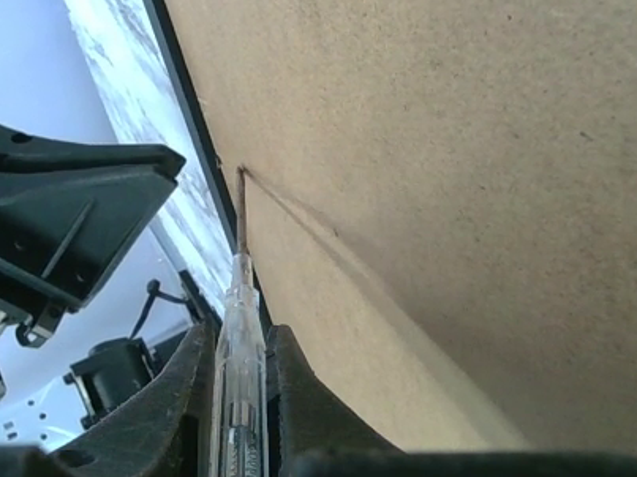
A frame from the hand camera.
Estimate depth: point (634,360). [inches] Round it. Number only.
3
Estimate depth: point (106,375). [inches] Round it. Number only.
22
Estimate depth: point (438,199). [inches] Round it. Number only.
4
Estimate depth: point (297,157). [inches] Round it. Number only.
6
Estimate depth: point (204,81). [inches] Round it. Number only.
8
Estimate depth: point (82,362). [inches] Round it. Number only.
22
